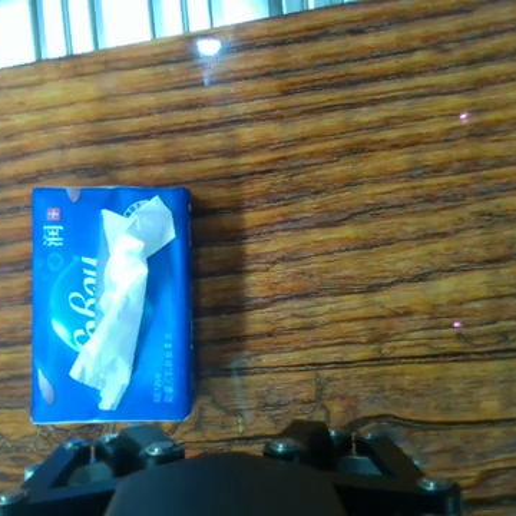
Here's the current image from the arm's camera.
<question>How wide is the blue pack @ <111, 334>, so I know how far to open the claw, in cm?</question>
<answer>I'd put it at 9.3cm.</answer>
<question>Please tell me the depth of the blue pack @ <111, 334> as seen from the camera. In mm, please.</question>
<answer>I'd say 372mm.</answer>
